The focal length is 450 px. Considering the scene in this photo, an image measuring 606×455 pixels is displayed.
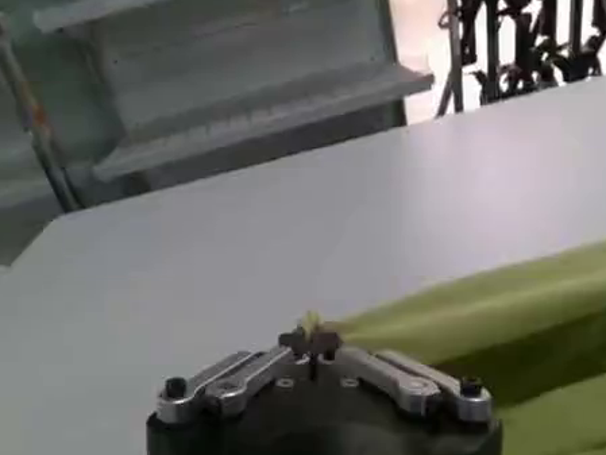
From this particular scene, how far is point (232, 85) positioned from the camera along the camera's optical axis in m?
1.414

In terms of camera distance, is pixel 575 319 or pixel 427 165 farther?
pixel 427 165

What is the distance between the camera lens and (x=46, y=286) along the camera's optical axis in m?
0.455

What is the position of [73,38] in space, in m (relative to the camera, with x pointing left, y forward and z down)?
(0.648, 1.221, -0.533)

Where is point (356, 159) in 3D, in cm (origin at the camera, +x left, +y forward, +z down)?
(-6.8, 57.2, -8.6)

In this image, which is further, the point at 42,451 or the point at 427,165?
the point at 427,165

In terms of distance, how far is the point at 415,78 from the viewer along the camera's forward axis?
45.39 inches

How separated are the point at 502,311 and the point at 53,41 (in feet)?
4.455

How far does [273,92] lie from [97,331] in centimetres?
113.0

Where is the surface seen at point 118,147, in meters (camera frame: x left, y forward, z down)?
(0.529, 1.246, -0.227)

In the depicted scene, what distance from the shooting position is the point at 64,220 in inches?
24.51

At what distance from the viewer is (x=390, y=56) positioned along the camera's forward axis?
4.748 ft

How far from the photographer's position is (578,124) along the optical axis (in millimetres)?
518

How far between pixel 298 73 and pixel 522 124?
997 mm

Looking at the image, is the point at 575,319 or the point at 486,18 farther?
the point at 486,18

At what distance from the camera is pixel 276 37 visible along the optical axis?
4.509ft

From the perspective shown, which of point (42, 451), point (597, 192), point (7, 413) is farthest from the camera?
point (597, 192)

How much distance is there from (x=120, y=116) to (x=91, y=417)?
1293 millimetres

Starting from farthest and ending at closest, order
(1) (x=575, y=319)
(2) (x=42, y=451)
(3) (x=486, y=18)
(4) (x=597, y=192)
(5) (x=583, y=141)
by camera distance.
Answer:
(3) (x=486, y=18) → (5) (x=583, y=141) → (4) (x=597, y=192) → (2) (x=42, y=451) → (1) (x=575, y=319)

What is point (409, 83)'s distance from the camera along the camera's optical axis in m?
1.143

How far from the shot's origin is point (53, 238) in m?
0.573

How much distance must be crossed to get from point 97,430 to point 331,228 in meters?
0.256

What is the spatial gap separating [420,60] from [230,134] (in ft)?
2.490
